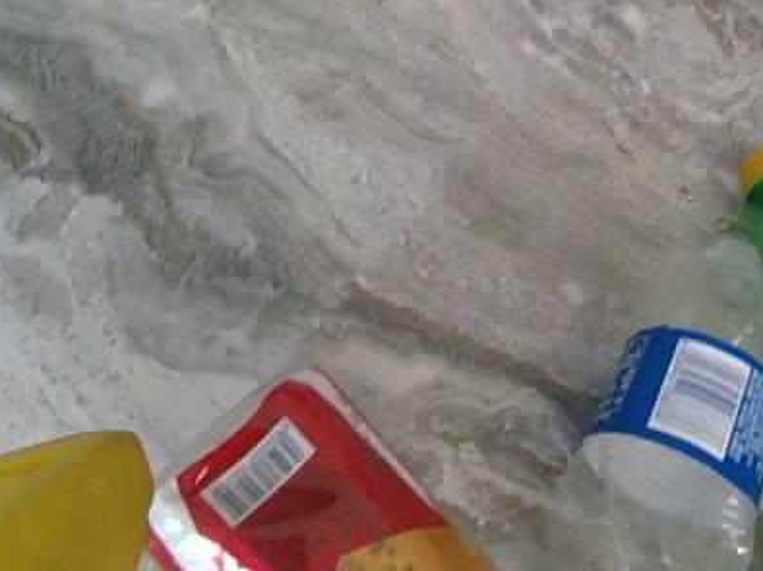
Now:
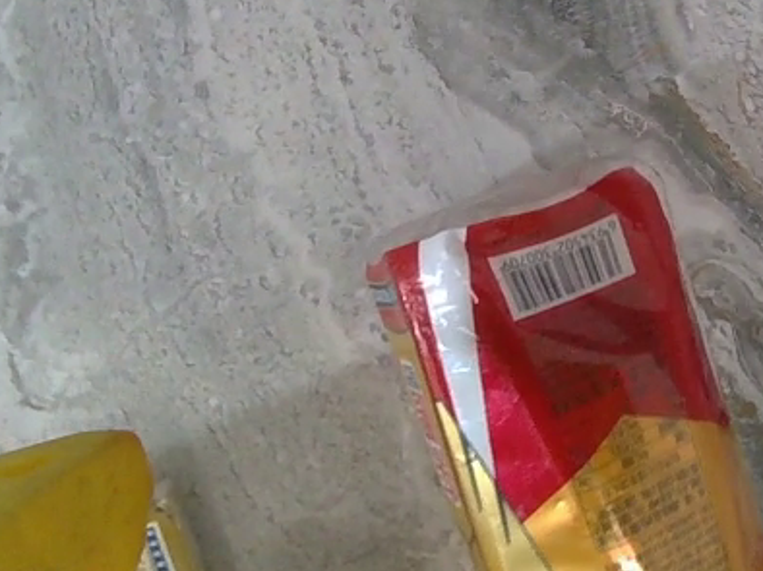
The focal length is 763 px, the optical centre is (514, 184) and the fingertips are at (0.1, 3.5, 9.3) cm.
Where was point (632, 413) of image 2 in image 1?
[346, 552]
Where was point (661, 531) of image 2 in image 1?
out of view
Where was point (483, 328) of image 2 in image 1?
[212, 545]
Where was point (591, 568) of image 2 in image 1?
out of view
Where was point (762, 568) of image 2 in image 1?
out of view
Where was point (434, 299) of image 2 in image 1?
[171, 541]
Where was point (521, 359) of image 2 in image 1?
[249, 553]
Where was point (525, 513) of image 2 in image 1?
out of view
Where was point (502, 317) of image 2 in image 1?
[223, 530]
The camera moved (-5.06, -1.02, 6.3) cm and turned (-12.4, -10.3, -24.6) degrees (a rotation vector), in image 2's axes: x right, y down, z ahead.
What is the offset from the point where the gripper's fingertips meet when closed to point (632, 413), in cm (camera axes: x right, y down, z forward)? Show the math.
In image 1: (346, 552)
Lens distortion: small
Corrected for the turn = (346, 552) rotated by (12.4, 10.3, 24.6) degrees = (398, 297)
Shift in x = 398 − 632 = -234 px
Pixels from centre = 398 − 514 = -116 px
Depth = (focal length × move right − pixels from centre × move ahead) ÷ shift = (763 × (-5.06) − (-116) × 6.3) ÷ (-234) = (-3860.78 − (-730.8)) ÷ (-234) = -3129.98 ÷ (-234) = 13.4 cm
Right of the camera = (x − centre x) × depth ÷ focal length = (632 − 514) × 13.4 ÷ 763 = 2.1 cm
Down from the camera = (y − centre y) × depth ÷ focal length = (413 − 184) × 13.4 ÷ 763 = 4.0 cm
From the fingertips = (right, down, depth) − fingertips = (2.1, 4.0, 13.4) − (0.1, 3.5, 9.3) = (2.0, 0.5, 4.1) cm
Is that point where the fingertips would close? no
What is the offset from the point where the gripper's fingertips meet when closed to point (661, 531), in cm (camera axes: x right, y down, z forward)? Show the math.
In image 1: out of view, so can't triangulate
Estimated depth ≈ 13.1 cm
Right of the camera = (x − centre x) × depth ÷ focal length = (661 − 514) × 13.1 ÷ 763 = 2.5 cm
Down from the camera = (y − centre y) × depth ÷ focal length = (531 − 184) × 13.1 ÷ 763 = 6.0 cm
From the fingertips = (right, down, depth) − fingertips = (2.5, 6.0, 13.1) − (0.1, 3.5, 9.3) = (2.4, 2.5, 3.8) cm
Is that point where the fingertips would close? no
